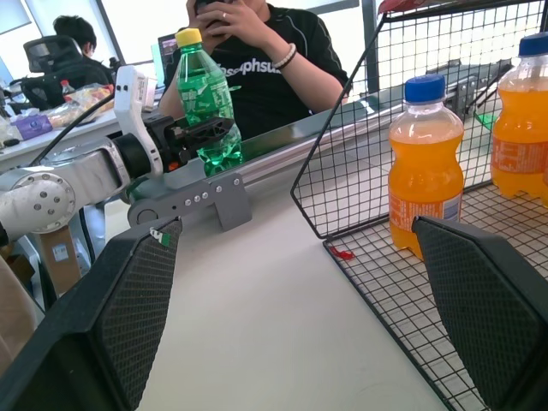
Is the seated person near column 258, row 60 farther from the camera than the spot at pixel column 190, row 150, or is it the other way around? The seated person near column 258, row 60
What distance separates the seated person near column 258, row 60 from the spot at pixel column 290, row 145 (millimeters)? 469 millimeters
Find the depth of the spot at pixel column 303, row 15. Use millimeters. 829 millimeters
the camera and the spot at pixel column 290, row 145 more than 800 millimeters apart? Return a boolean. False
